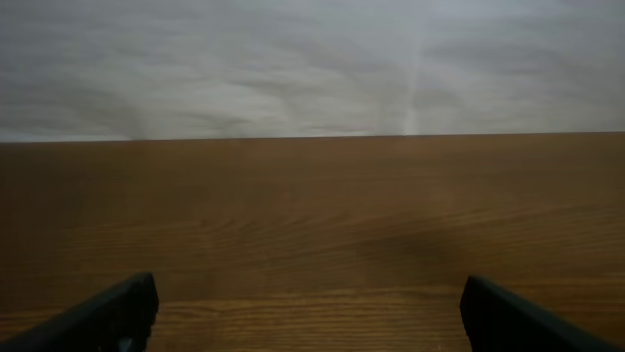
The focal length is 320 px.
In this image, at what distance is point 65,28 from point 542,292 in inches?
30.08

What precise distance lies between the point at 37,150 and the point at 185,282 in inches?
18.89

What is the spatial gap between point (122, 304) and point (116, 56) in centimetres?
60.3

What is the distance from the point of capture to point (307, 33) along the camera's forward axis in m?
0.56

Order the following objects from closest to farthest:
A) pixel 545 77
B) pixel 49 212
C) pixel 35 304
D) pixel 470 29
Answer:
pixel 35 304 < pixel 49 212 < pixel 470 29 < pixel 545 77

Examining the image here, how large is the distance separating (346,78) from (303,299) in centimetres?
43.2

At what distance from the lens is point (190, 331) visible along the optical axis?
10.68 inches

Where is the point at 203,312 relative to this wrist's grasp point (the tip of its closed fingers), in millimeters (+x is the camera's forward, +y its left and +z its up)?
(192, 93, -88)

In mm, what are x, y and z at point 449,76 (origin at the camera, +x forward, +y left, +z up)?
(609, -279, 193)

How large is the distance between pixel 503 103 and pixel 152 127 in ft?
2.32

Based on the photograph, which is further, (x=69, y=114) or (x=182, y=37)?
(x=69, y=114)

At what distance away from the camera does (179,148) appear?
0.60 metres

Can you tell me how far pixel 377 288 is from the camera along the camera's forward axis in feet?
1.03

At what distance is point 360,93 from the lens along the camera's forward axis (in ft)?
2.02

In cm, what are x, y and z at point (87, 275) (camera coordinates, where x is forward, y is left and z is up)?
(32.5, 22.6, -10.2)

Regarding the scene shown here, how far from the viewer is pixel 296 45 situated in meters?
0.56

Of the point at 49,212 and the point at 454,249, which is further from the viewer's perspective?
the point at 49,212

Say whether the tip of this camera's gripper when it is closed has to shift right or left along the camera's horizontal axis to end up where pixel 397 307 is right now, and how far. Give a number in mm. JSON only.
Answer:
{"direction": "right", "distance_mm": 86}

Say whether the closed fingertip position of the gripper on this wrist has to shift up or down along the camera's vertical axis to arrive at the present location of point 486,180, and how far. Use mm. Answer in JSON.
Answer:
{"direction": "up", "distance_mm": 30}

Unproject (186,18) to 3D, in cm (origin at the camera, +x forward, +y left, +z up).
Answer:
(53.2, 20.2, 26.8)

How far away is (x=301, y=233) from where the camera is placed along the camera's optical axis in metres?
0.39

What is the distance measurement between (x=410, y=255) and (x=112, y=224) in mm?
365

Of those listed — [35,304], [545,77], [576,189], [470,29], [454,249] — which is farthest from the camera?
[545,77]

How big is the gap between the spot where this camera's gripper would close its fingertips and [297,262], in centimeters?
25.4

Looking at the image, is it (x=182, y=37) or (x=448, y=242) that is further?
(x=182, y=37)

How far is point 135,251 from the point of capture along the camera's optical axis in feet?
1.17

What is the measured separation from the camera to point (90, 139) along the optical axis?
624 mm
